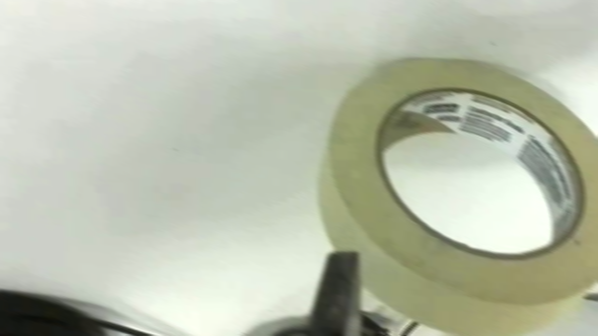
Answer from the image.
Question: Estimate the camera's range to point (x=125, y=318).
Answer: 425 mm

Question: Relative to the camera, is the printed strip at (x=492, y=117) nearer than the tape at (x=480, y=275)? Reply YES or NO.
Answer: NO

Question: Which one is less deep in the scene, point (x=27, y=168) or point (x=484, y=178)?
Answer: point (x=27, y=168)

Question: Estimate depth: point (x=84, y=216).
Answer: 339 mm

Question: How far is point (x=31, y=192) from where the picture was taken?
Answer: 319 mm

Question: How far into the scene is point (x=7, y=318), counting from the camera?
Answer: 373 mm

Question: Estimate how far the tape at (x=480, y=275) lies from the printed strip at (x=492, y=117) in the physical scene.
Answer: 93 mm

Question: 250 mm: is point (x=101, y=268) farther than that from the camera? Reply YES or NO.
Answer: YES

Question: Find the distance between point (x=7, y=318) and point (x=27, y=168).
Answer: 108 mm

